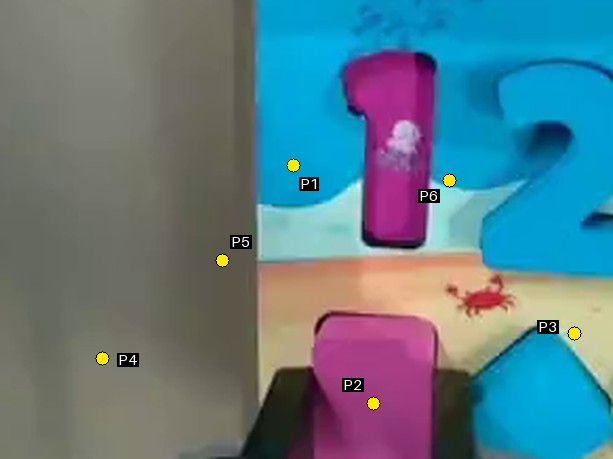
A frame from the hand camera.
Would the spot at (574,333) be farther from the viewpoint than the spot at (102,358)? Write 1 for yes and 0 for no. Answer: 0
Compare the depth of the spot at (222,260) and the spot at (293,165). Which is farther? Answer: the spot at (222,260)
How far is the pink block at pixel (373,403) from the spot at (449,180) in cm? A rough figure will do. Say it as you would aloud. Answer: four centimetres
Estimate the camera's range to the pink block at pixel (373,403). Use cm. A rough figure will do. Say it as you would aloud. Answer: fifteen centimetres
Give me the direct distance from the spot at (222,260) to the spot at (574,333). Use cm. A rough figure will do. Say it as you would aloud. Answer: seven centimetres
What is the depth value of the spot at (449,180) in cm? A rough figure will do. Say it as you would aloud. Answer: fourteen centimetres
